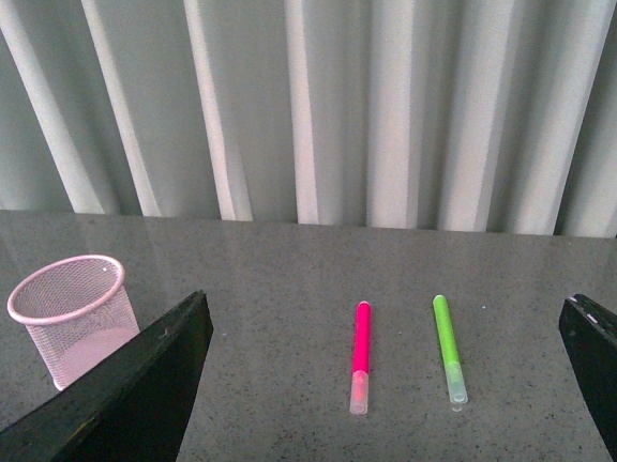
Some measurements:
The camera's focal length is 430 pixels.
Operator: If I want the fingers aimed exactly at the pink cup, how do I shift them without going forward?
(A) left: 21.6 cm and up: 16.2 cm
(B) right: 21.6 cm and down: 16.2 cm
(C) right: 21.6 cm and up: 16.2 cm
(D) left: 21.6 cm and down: 16.2 cm
Robot: (D)
Operator: How much farther forward along the tool axis is the pink cup than the fingertips?
(A) 25.1 cm
(B) 38.6 cm
(C) 16.3 cm
(D) 10.6 cm
Robot: (C)
Operator: In the wrist-mounted camera's frame, is an up or a down shift needed to point at the pink pen?
(A) up
(B) down
Robot: (B)
Operator: Along the gripper's forward direction, how far do the fingertips have left to the pink pen?
(A) 19.9 cm
(B) 34.0 cm
Robot: (A)
